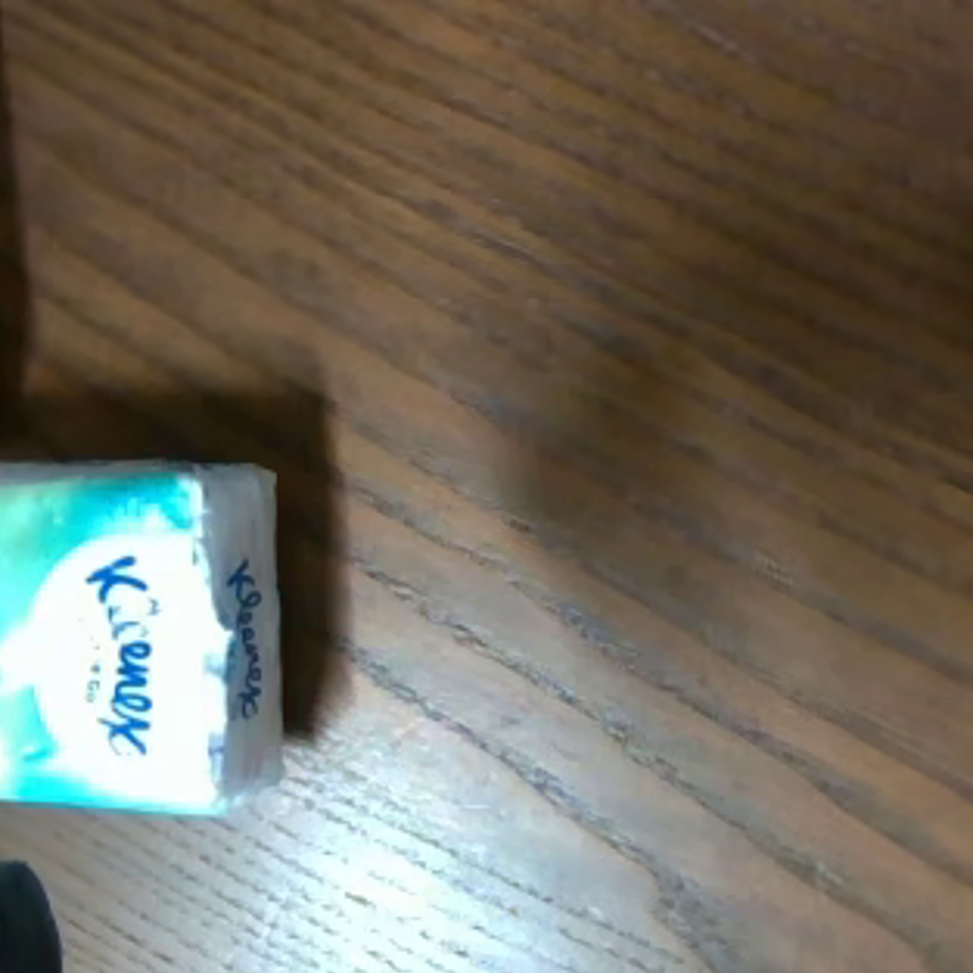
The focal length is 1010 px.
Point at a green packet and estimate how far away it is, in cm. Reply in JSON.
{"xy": [41, 604], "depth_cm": 14.5}
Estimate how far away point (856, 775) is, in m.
0.16
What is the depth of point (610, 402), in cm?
16.1
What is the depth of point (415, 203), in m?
0.16
